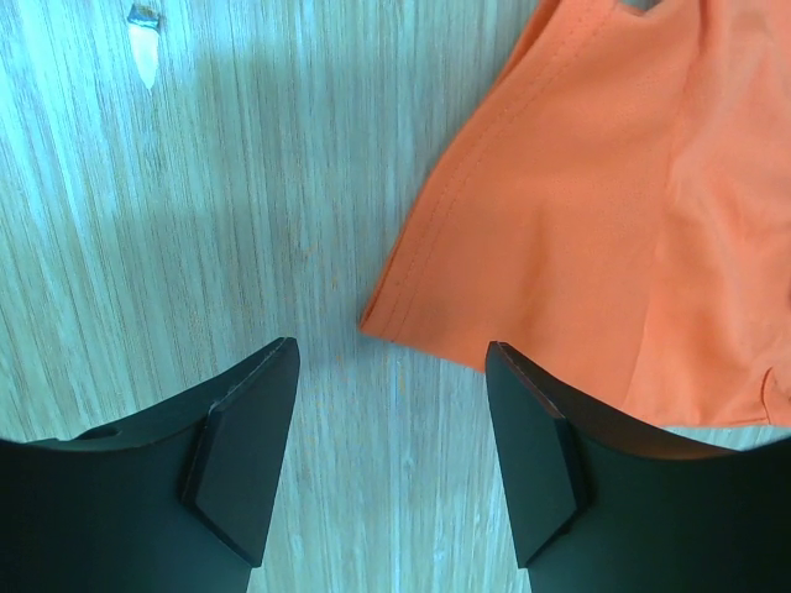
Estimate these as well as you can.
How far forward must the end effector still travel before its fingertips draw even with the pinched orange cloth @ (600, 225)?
6.7 centimeters
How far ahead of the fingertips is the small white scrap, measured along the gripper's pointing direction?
5.5 centimeters
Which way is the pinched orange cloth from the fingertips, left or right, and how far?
right 8.5 centimeters
